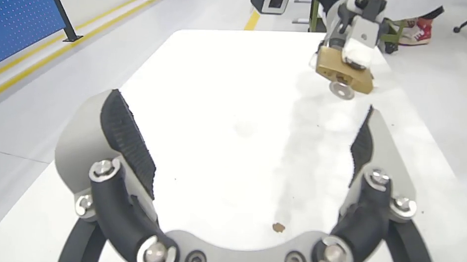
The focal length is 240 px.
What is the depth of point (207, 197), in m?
0.301
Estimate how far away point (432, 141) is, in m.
0.364
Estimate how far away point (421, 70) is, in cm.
171.2
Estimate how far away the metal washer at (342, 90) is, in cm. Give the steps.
Physical size ≈ 2.2 cm
Endpoints: (329, 84), (353, 96)
Size in pixels = √((353 - 329)² + (96 - 84)²) = 27 px
Depth = focal length · physical size / size in pixels = 240 · 2.2 / 27 = 19.6 cm
